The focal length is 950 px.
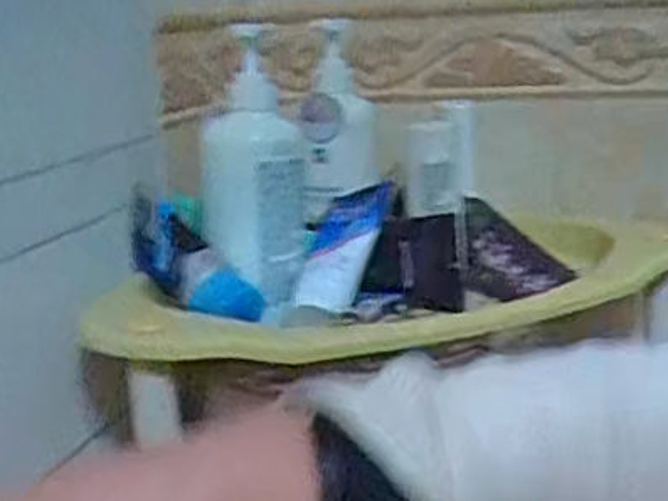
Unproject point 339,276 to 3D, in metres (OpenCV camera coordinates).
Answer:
(0.003, 0.018, 0.651)

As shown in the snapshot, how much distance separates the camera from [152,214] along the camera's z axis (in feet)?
2.171

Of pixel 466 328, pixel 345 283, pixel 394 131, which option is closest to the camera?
pixel 466 328

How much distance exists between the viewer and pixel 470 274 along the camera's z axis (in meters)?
0.706

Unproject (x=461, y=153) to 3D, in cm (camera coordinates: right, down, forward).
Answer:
(10.3, -7.8, 76.5)

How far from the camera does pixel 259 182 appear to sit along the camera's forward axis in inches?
25.51

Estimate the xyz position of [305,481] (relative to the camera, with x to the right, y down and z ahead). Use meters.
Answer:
(-0.009, 0.070, 0.288)

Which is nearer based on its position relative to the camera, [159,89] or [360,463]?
[360,463]

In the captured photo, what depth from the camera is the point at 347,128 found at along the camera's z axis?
0.733 meters

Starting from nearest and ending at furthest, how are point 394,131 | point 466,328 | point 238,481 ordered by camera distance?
point 238,481
point 466,328
point 394,131

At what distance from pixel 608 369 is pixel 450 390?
6.1cm

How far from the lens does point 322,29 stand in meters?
0.742

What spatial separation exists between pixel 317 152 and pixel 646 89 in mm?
263

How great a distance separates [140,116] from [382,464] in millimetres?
579

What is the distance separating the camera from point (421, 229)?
2.215 ft

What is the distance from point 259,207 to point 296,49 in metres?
0.217

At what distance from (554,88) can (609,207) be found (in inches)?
7.46

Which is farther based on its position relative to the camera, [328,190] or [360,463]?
[328,190]

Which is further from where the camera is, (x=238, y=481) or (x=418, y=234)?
(x=418, y=234)

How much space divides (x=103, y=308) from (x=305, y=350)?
124mm

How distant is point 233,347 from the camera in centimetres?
55.1

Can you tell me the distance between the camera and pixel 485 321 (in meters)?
0.609

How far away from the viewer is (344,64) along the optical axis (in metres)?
0.749
